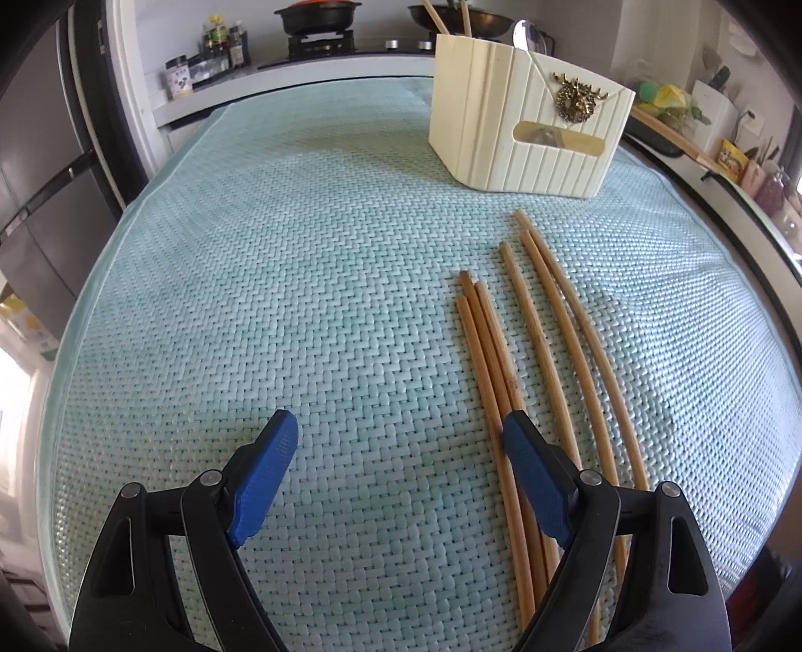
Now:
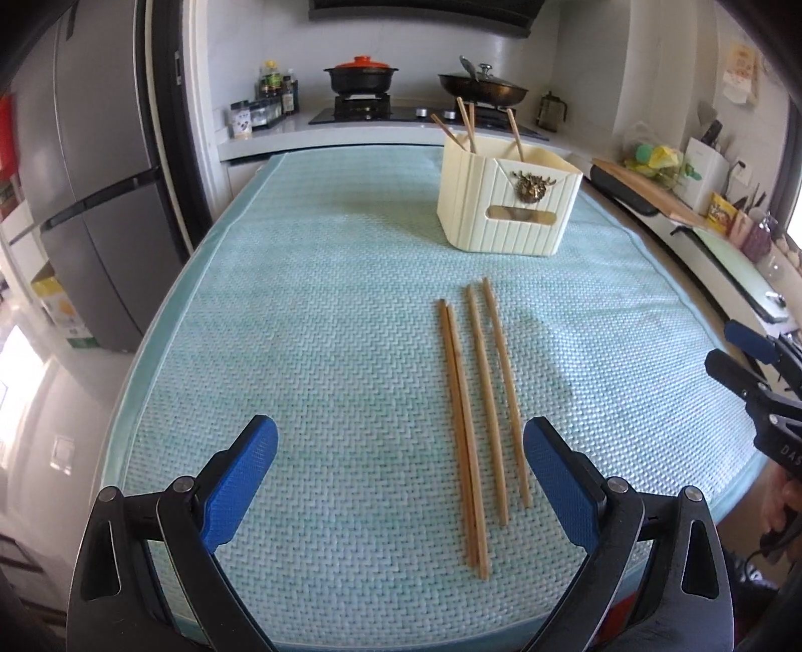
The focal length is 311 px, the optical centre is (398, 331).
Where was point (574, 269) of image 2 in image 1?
[624, 216]
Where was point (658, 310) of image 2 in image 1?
[715, 273]
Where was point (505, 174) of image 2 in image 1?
[542, 76]
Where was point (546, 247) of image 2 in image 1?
[588, 186]
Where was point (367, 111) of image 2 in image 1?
[327, 50]
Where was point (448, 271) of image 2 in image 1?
[464, 220]
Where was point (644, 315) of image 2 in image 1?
[706, 281]
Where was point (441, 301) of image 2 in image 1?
[463, 272]
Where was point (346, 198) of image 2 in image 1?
[301, 136]
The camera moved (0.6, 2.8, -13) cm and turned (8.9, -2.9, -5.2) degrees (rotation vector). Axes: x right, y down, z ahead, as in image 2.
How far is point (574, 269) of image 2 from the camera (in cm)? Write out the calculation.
Match in image 1: (624, 216)
Lens distortion: too large to triangulate
Depth ≈ 35.6 cm
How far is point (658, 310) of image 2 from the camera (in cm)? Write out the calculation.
Match in image 1: (715, 273)
Lens distortion: too large to triangulate
Depth ≈ 31.5 cm
